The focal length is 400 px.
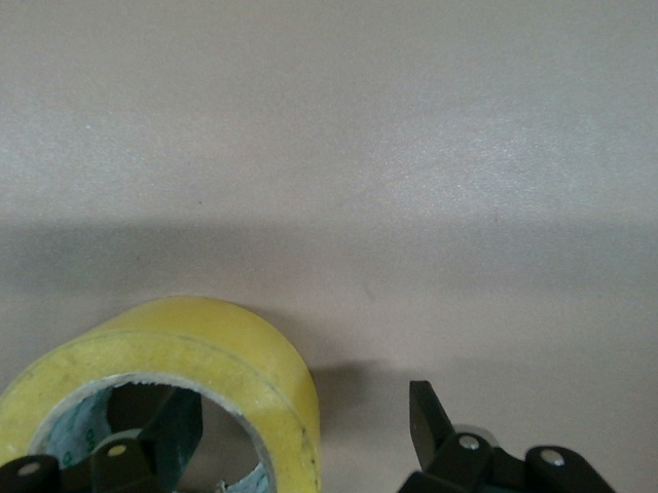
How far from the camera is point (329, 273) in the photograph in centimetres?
17.2

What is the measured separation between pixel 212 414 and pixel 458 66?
0.184m

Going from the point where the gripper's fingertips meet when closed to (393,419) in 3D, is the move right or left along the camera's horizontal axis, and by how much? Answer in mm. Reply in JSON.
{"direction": "right", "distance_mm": 39}

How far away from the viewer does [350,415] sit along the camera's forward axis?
17.8 cm

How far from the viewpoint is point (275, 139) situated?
16.5 centimetres

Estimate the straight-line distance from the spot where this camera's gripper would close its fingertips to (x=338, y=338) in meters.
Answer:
0.027

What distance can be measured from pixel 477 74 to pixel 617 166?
0.074 m

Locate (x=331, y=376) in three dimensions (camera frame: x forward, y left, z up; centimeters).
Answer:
(17.6, 0.0, -5.7)

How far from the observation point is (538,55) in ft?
0.545

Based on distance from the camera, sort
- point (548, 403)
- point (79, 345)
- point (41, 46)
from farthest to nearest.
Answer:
point (548, 403) → point (41, 46) → point (79, 345)

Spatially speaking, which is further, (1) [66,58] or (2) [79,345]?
(1) [66,58]

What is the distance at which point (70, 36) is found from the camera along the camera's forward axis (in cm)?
15.9

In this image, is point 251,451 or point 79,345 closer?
point 79,345

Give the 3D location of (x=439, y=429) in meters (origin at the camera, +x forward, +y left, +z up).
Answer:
(0.116, -0.032, -0.054)

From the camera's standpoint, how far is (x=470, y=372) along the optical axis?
0.178m

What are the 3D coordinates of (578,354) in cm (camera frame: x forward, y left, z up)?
(17.9, -11.2, -4.8)

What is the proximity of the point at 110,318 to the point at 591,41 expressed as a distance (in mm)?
236

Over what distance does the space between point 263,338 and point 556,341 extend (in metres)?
0.130

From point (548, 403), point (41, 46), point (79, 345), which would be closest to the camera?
point (79, 345)

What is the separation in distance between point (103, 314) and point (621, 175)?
23.3cm

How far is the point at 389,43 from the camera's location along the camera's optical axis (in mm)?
163

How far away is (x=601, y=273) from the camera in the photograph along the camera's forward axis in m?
0.176

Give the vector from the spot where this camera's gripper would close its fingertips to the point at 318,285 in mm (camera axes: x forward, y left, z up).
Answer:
(8, -5, 44)

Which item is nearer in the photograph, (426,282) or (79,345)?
(79,345)

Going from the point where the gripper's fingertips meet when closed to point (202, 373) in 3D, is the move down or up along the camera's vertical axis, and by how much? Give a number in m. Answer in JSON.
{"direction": "up", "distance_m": 0.019}

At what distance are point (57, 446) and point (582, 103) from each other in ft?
0.805

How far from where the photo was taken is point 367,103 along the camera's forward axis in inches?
6.51
